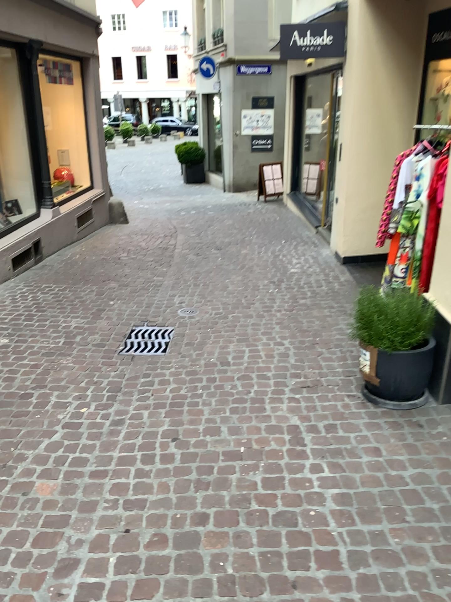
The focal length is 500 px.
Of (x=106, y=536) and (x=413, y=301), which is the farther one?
(x=413, y=301)

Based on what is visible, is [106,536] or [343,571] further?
[106,536]

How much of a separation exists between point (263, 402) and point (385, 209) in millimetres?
1583

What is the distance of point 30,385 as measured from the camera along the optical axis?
10.8ft

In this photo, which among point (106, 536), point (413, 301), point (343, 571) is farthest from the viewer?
point (413, 301)

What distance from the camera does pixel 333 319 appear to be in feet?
14.4

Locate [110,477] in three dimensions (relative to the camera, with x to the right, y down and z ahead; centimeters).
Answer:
(-55, 88, 241)

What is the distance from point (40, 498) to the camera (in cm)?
226

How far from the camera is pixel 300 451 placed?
2.57m

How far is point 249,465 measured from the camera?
8.13 feet

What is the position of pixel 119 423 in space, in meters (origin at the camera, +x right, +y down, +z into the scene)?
(-0.61, 0.75, 2.89)

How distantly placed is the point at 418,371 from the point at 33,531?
2.13 meters

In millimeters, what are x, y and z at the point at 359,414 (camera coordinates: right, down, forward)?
(782, 692, 2893)

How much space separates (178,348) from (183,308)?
922 mm

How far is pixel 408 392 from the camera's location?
290cm

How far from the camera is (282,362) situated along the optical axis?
366cm

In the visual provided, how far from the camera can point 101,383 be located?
338cm

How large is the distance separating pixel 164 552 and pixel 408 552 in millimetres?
949

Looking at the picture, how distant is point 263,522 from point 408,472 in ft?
2.53

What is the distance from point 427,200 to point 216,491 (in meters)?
2.27

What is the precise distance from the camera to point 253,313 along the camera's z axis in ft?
15.4

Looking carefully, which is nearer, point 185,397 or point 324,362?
point 185,397

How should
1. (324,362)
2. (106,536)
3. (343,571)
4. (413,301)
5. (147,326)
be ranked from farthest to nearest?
(147,326) > (324,362) > (413,301) > (106,536) > (343,571)
